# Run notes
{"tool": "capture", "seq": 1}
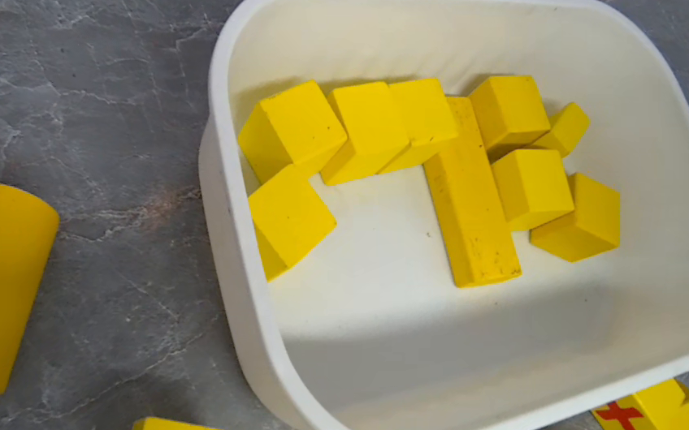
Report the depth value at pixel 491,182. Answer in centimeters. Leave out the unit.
28.9
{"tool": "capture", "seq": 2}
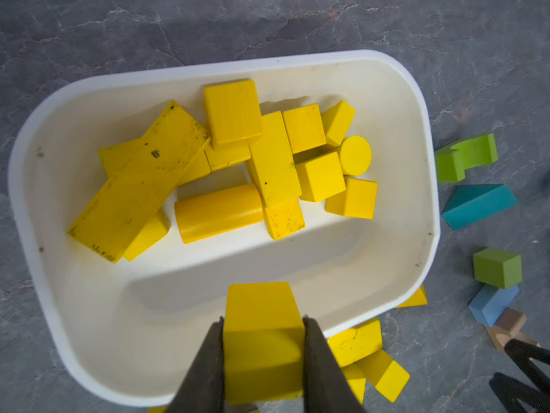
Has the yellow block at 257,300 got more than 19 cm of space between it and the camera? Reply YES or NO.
NO
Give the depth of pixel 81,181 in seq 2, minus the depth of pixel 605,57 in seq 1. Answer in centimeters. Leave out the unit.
-18.1
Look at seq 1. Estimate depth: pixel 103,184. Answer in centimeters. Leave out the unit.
21.1
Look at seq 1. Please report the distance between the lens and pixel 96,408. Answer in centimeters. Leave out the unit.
18.1
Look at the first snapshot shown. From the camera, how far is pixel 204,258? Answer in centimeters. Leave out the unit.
22.2
